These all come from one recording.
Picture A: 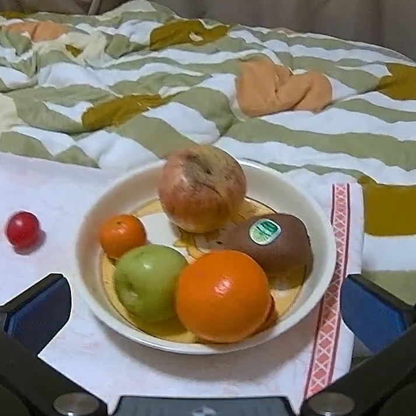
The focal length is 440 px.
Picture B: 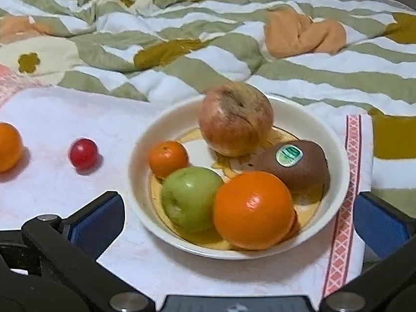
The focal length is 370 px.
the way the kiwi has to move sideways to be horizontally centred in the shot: left.
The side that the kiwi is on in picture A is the right.
